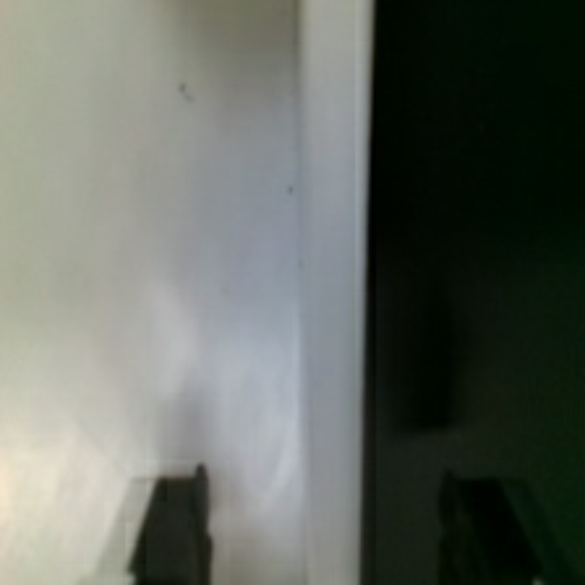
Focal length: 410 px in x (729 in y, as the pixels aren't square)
Query: distance camera point (476, 236)
(Unit: inches) Tell me briefly.
Result: About 3.0 inches.
Query: Let me know the depth of point (16, 379). (Unit: inches) Tell me briefly.
Result: 3.3 inches from the camera.
Query: Find the distance between point (270, 139) and the camera. (Unit: inches) Tell me briefly.
Result: Depth: 3.0 inches.
Query: How far away does point (137, 165) sit from the point where this was shot, in inches? Tell me briefly.
Result: Roughly 2.9 inches.
Query: Tell me the distance from the camera to point (79, 254). (Unit: inches) Tell me briefly.
Result: 3.1 inches or so.
Query: Please tell me the depth of point (194, 69) as seen from the camera. (Unit: inches) Answer in a sentence.
Result: It's about 2.8 inches away.
